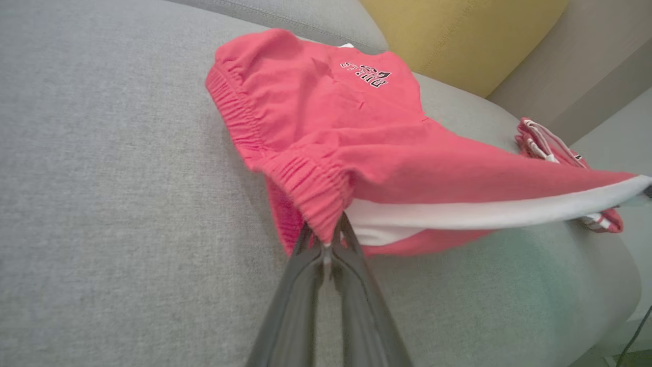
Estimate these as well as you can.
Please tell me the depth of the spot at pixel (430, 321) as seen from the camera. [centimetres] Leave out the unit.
18.1
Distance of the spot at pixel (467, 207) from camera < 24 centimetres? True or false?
true
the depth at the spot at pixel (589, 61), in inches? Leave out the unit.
21.8
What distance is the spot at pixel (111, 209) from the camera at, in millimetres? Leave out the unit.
133
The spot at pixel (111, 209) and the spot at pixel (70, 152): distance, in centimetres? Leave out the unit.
4.7
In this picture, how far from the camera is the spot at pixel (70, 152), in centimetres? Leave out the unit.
13.9
